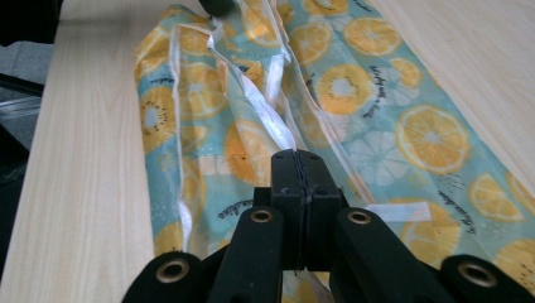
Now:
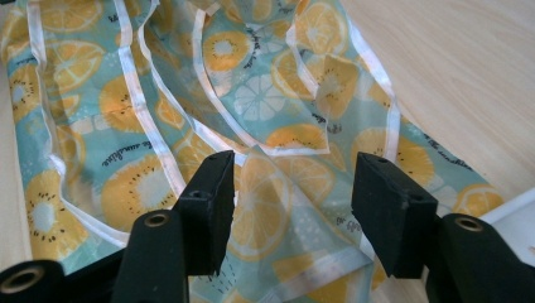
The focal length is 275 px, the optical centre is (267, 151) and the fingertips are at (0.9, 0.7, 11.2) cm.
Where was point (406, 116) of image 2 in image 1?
out of view
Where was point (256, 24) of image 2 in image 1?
[380, 59]
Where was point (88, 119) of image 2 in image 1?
[211, 158]
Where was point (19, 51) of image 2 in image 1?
[153, 67]
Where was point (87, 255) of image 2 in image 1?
out of view
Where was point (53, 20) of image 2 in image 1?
[188, 44]
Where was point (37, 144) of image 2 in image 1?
[170, 185]
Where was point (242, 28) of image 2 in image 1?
[364, 62]
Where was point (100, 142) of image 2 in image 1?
[219, 188]
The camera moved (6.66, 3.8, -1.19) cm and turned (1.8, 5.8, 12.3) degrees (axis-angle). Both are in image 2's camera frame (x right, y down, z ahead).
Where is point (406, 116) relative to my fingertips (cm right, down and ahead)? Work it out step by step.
Match in image 1: out of view, so can't triangulate
Estimated depth ~ 20.5 cm
Right of the camera = (x - centre x) * depth / focal length = (406 - 267) * 20.5 / 275 = 10.4 cm
Down from the camera = (y - centre y) * depth / focal length = (116 - 151) * 20.5 / 275 = -2.6 cm
From the fingertips = (right, down, depth) - fingertips = (10.4, -2.6, 20.5) - (0.9, 0.7, 11.2) = (9.5, -3.3, 9.3) cm
Is that point where the fingertips would close? no
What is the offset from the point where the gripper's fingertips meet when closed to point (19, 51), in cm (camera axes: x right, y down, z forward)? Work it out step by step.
Match in image 1: (153, 67)
Lens distortion: small
With the camera's turn undone = (153, 67) rotated by (-1.8, -5.8, -12.3) degrees = (105, 103)
Shift in x = 105 - 19 = 86 px
Pixels from centre = 105 - 267 = -162 px
Depth = (focal length * move right - pixels from centre * move ahead) / shift = (275 * 6.66 - (-162) * (-1.19)) / 86 = (1831.5 - 192.78) / 86 = 1638.72 / 86 = 19.1 cm
Right of the camera = (x - centre x) * depth / focal length = (19 - 267) * 19.1 / 275 = -17.2 cm
Down from the camera = (y - centre y) * depth / focal length = (51 - 151) * 19.1 / 275 = -6.9 cm
From the fingertips = (right, down, depth) - fingertips = (-17.2, -6.9, 19.1) - (0.9, 0.7, 11.2) = (-18.1, -7.6, 7.9) cm
Is that point where the fingertips would close? no
